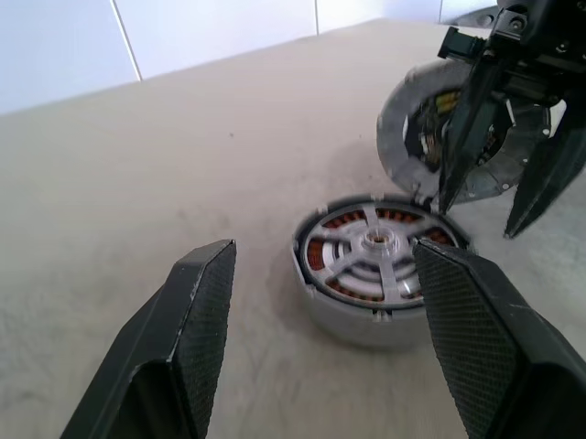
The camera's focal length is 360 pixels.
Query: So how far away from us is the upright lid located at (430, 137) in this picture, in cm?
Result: about 21.2 cm
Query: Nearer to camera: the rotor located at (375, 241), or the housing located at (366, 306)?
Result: the housing
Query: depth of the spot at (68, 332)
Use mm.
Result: about 198 mm
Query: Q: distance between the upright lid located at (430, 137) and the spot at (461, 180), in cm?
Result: about 4.7 cm
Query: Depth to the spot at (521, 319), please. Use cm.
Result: about 6.2 cm
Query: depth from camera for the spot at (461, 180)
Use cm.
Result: about 17.6 cm
